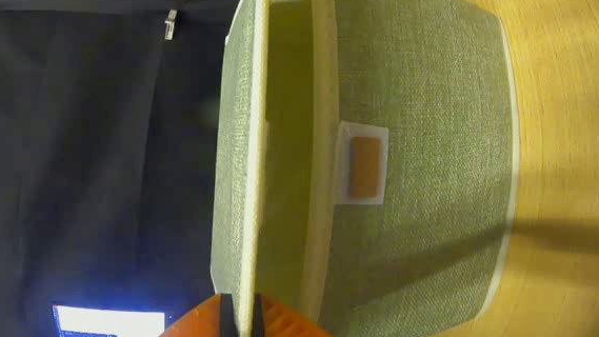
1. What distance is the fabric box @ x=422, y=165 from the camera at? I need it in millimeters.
172 millimeters
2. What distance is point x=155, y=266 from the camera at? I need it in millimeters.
956 millimeters
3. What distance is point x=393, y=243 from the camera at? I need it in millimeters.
167 millimeters
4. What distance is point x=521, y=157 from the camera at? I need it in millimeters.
216 millimeters
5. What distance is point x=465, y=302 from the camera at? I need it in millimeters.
205 millimeters
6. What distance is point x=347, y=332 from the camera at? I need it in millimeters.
160 millimeters
